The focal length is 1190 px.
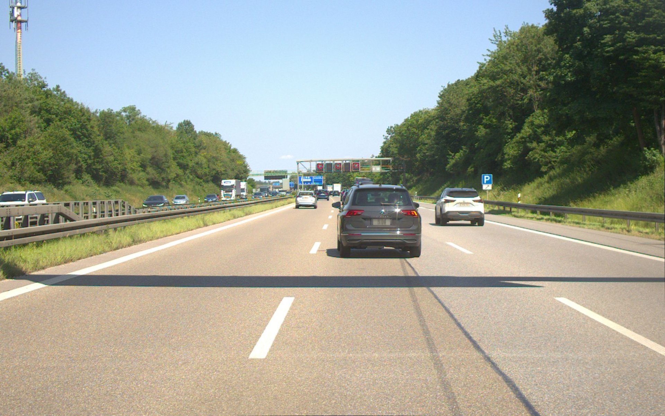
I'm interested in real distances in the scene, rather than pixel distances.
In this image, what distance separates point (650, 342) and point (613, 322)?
1.71 meters

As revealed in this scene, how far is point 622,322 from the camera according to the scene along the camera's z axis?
1380 cm

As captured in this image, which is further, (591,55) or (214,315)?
(591,55)

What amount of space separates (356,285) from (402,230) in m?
5.64

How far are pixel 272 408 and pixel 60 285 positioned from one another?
10.6 meters

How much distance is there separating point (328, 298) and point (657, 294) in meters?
4.88

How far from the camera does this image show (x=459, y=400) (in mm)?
8570

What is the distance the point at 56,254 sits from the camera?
22.6 m

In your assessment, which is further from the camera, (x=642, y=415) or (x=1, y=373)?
(x=1, y=373)

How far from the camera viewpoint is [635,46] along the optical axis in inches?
2577

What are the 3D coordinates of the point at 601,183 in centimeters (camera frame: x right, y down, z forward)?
(1697, -126, 7415)

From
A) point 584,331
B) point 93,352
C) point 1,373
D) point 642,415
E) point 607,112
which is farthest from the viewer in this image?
point 607,112

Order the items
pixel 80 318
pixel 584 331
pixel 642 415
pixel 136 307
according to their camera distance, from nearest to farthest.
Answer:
pixel 642 415 < pixel 584 331 < pixel 80 318 < pixel 136 307

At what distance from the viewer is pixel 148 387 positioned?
9195 mm

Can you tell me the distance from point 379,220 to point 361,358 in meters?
13.6

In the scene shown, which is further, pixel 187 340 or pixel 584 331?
pixel 584 331

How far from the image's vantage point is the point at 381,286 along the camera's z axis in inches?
735

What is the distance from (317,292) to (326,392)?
8.69m

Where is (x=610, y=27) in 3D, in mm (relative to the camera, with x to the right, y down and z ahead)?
(16127, -10035, 68251)

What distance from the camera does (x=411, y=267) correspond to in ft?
76.3

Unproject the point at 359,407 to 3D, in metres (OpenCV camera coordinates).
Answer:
(0.20, 1.42, 8.32)

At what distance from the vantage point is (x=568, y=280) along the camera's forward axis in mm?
19973

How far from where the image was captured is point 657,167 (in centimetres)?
6626
